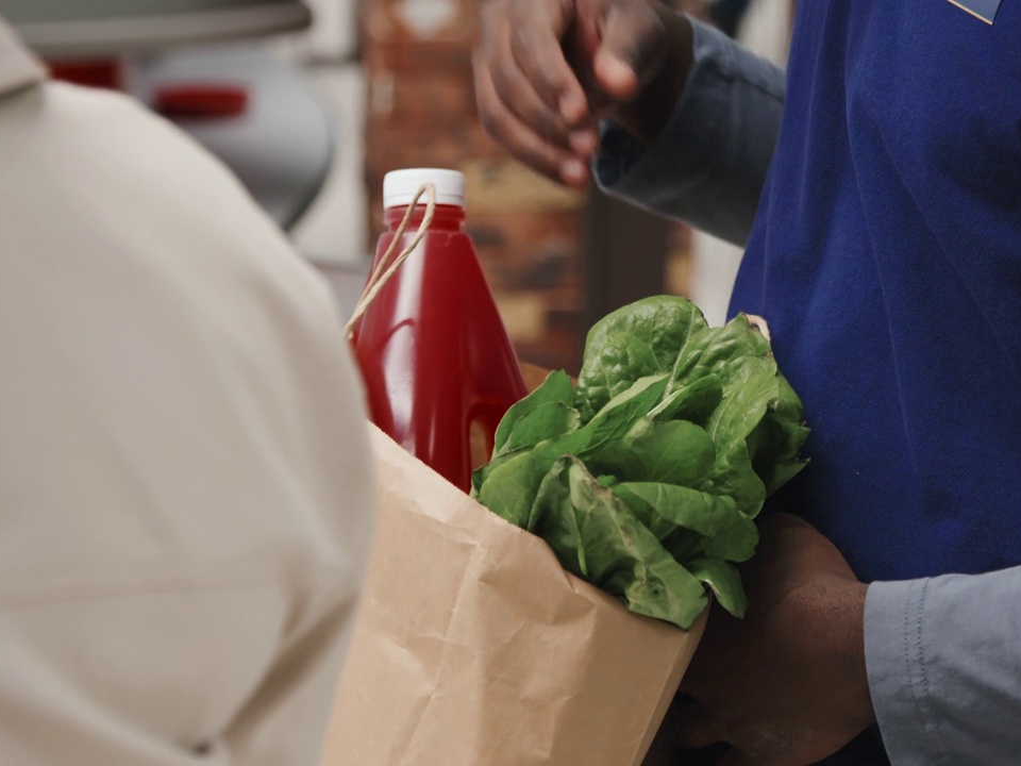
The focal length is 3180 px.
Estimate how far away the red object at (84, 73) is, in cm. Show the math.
Endpoints: (50, 72), (122, 73)
Physical size ≈ 7.1 cm
Size in the image = √((122 - 50)² + (73 - 72)²) = 72 px
Depth = focal length × physical size / size in the image = 3180 × 7.1 / 72 = 313.6 cm
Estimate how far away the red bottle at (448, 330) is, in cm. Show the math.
Endpoints: (383, 184), (470, 478)
Physical size ≈ 13.6 cm
Size in the image = √((470 - 383)² + (478 - 184)²) = 307 px
Depth = focal length × physical size / size in the image = 3180 × 13.6 / 307 = 140.9 cm
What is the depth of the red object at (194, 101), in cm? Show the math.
Endpoints: (152, 101), (248, 101)
Physical size ≈ 11.9 cm
Size in the image = 248 - 152 = 96 px
Depth = focal length × physical size / size in the image = 3180 × 11.9 / 96 = 394.2 cm
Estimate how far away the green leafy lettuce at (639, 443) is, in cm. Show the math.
Endpoints: (746, 316), (607, 592)
Physical size ≈ 12.9 cm
Size in the image = √((746 - 607)² + (592 - 316)²) = 309 px
Depth = focal length × physical size / size in the image = 3180 × 12.9 / 309 = 132.8 cm
